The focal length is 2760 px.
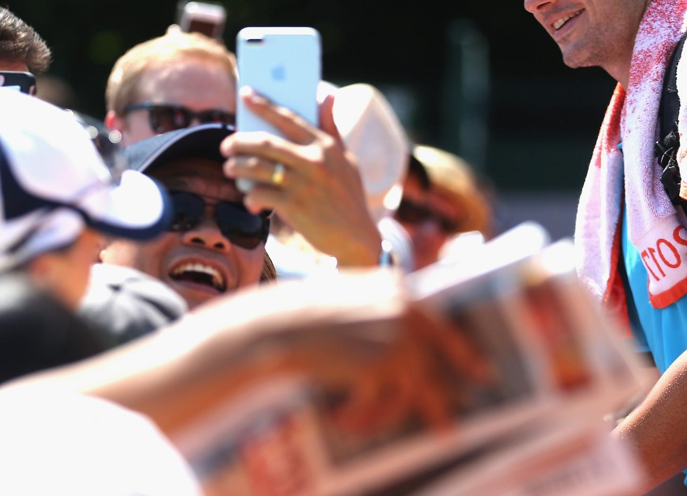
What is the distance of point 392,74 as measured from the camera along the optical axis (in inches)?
1322

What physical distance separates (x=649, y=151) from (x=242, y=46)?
1.46 metres

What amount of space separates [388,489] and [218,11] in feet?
22.3

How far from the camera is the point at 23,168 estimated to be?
350cm

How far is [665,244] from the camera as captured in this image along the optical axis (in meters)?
5.36

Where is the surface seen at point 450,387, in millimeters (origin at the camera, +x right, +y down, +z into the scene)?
(103, 134, 2656)

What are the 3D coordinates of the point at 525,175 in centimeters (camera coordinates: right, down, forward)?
(177, -70, 2678)

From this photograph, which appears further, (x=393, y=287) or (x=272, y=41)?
(x=272, y=41)

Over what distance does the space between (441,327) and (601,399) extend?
168mm

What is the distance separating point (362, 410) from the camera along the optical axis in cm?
266

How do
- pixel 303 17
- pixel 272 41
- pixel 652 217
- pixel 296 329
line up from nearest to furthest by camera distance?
pixel 296 329 → pixel 272 41 → pixel 652 217 → pixel 303 17

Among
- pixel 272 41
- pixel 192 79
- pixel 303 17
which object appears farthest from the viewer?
pixel 303 17

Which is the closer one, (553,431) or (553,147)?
(553,431)

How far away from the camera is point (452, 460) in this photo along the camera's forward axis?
8.82 feet

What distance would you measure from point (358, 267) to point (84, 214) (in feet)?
1.40

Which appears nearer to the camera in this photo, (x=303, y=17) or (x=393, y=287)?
(x=393, y=287)

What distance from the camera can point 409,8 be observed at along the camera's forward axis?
35393 millimetres

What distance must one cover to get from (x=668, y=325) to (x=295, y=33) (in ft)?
5.56

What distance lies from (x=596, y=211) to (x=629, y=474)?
3285mm

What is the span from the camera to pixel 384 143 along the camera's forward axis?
9.18 meters

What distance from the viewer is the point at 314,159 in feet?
12.4

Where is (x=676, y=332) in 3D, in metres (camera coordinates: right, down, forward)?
(0.67, 0.17, 5.54)

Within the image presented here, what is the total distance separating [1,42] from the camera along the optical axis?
20.9ft
